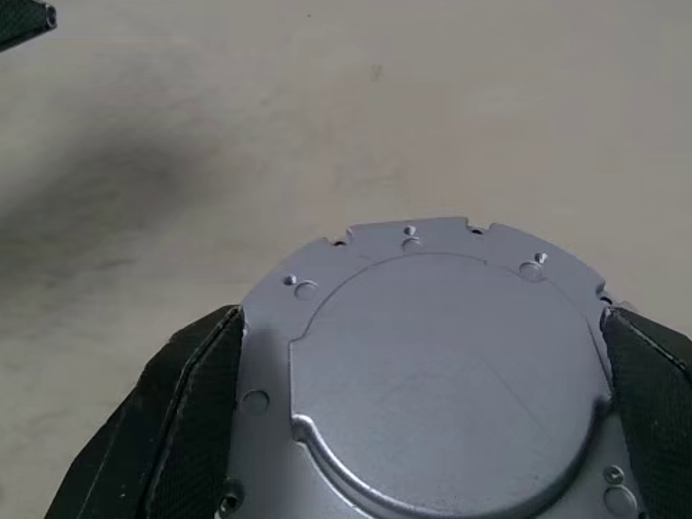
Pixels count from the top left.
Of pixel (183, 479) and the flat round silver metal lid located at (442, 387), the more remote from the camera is the flat round silver metal lid located at (442, 387).
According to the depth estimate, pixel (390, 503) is 81 mm from the camera.
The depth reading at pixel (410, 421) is 89 mm.
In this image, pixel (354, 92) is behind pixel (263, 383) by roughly 139 mm.
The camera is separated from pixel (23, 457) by 143 mm.
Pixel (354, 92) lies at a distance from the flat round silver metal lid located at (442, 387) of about 172 mm.
